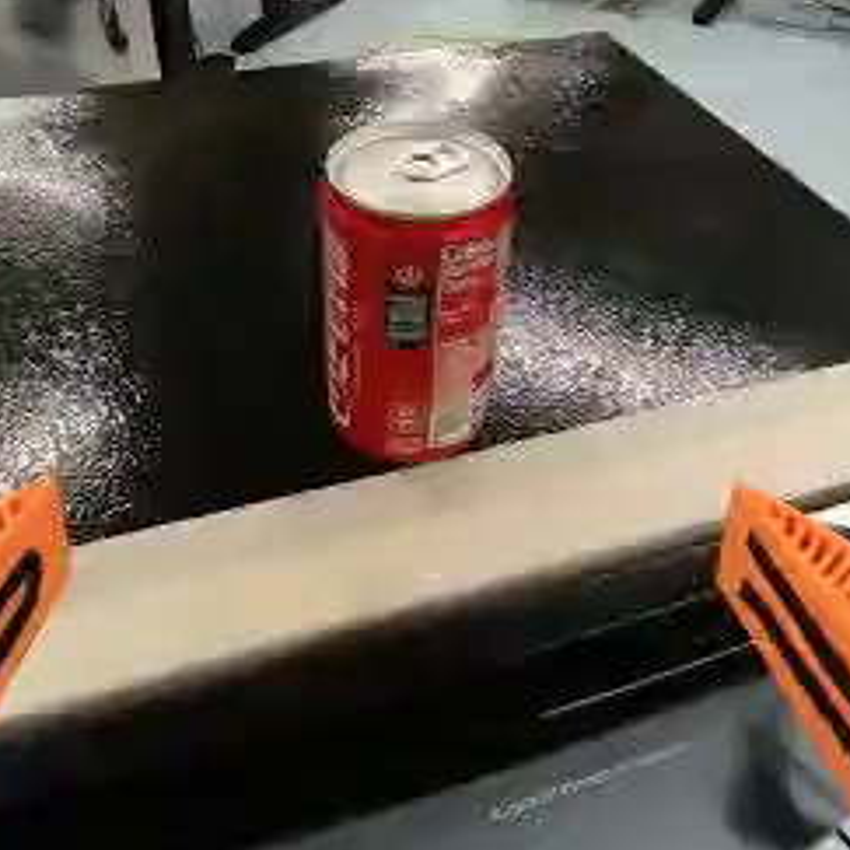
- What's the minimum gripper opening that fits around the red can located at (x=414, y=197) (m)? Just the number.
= 0.055
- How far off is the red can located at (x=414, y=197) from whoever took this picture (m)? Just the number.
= 0.232
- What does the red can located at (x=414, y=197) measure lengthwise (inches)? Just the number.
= 4.3
